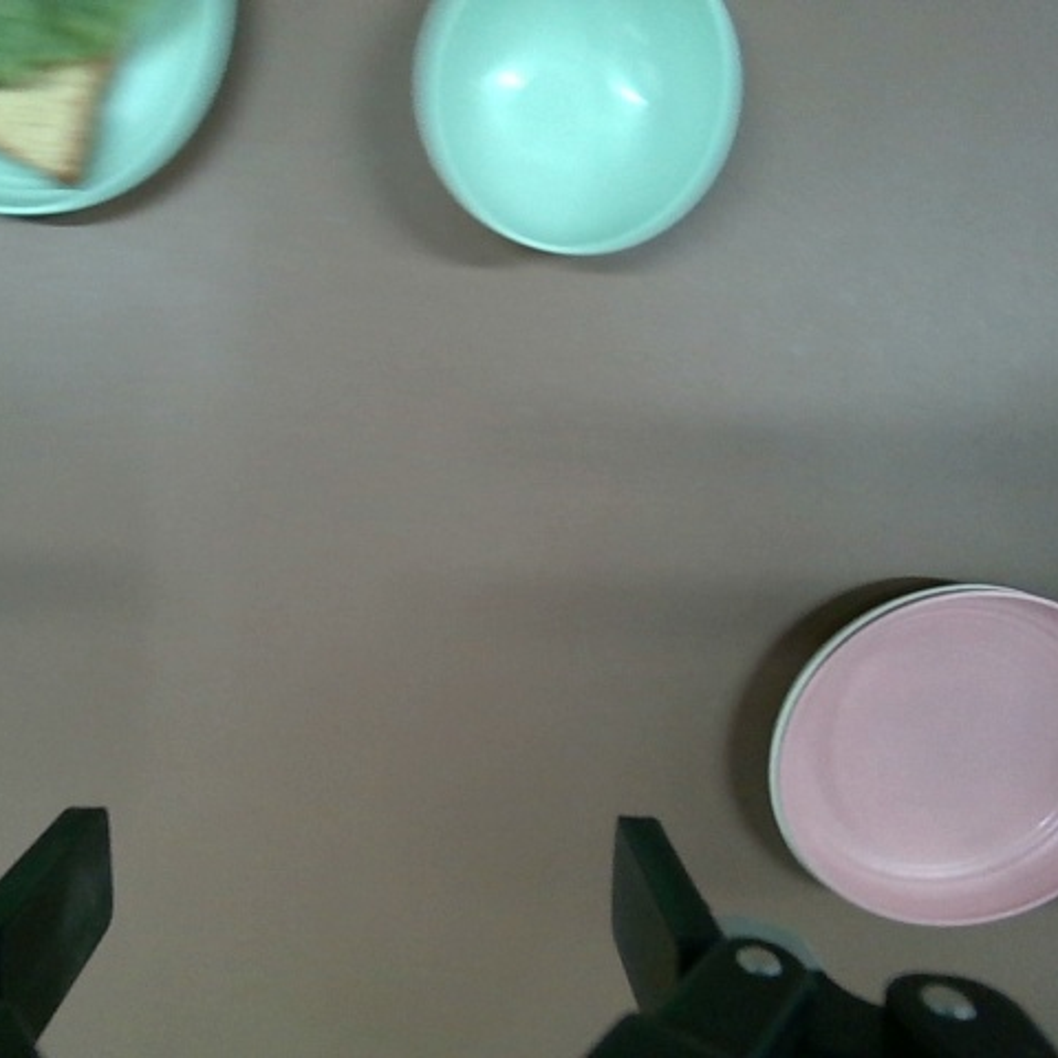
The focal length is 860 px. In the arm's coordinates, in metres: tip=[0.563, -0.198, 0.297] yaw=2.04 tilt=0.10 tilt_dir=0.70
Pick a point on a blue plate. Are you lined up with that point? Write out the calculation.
Blue plate: at (168, 78)
Spot straight below the gripper: (384, 549)
Gap right in the picture ~ -0.094 m
Gap up in the picture ~ 0.232 m
Picture right, in the arm's axes = (cos(yaw), sin(yaw)) = (cos(2.04), sin(2.04)) = (-0.452, 0.892)
Picture up, in the arm's axes = (-sin(yaw), cos(yaw)) = (-0.892, -0.452)
Move = gap right * picture right + gap up * picture up = -0.094 * (-0.452, 0.892) + 0.232 * (-0.892, -0.452) = (-0.164, -0.189) m
Target = tip + move = (0.563, -0.198) + (-0.164, -0.189) = (0.399, -0.387) m
Length of the move = sqrt((-0.164)**2 + (-0.189)**2) = 0.250 m
Lined up (within 0.02 m)? 0.250 >= 0.02, so no
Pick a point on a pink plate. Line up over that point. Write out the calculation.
Pink plate: at (946, 737)
Spot straight below the gripper: (384, 549)
Gap right in the picture ~ 0.314 m
Gap up in the picture ~ -0.115 m
Picture right, in the arm's axes = (cos(yaw), sin(yaw)) = (cos(2.04), sin(2.04)) = (-0.452, 0.892)
Picture up, in the arm's axes = (-sin(yaw), cos(yaw)) = (-0.892, -0.452)
Move = gap right * picture right + gap up * picture up = 0.314 * (-0.452, 0.892) + (-0.115) * (-0.892, -0.452) = (-0.039, 0.332) m
Target = tip + move = (0.563, -0.198) + (-0.039, 0.332) = (0.524, 0.134) m
Length of the move = sqrt((-0.039)**2 + 0.332**2) = 0.334 m
Already lined up (within 0.02 m)? 0.334 >= 0.02, so no
